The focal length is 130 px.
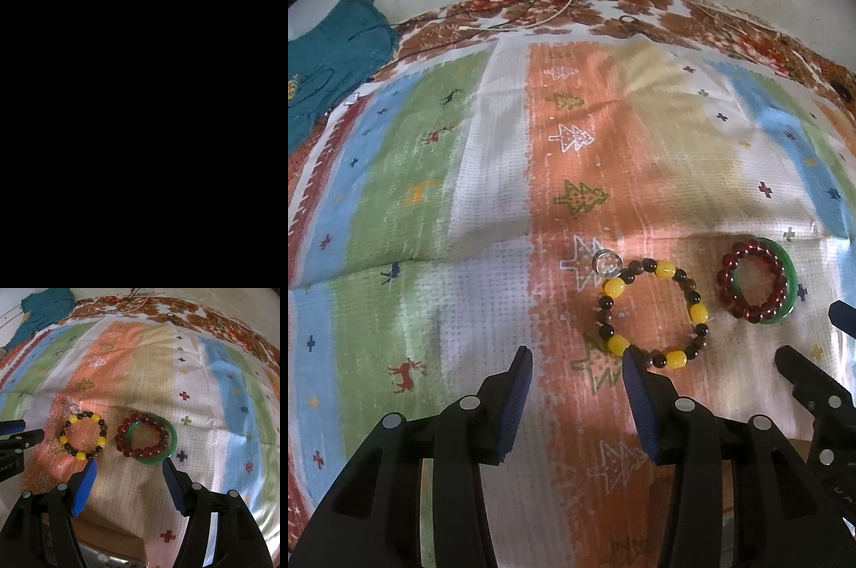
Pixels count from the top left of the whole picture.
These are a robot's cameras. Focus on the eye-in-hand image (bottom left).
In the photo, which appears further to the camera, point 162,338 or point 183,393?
point 162,338

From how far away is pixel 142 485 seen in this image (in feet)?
0.534

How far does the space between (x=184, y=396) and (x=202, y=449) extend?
99 millimetres

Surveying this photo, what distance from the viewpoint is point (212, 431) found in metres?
0.185

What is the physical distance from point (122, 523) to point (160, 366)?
28.3cm

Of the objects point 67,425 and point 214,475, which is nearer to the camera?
point 214,475

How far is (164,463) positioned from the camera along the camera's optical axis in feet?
0.379

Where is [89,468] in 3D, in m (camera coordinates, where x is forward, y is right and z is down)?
(0.096, -0.040, 0.032)

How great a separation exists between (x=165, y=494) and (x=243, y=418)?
209 millimetres

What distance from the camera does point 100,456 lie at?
0.580 feet

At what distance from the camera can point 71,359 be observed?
0.260 meters

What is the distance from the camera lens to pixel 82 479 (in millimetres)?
82

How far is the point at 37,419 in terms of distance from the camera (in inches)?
7.38

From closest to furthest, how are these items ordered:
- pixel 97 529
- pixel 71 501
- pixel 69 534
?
pixel 69 534, pixel 71 501, pixel 97 529

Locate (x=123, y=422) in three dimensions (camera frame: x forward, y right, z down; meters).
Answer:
(0.188, -0.023, -0.007)

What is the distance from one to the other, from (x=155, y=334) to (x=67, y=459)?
37.9 centimetres

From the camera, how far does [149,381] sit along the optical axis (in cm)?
23.4
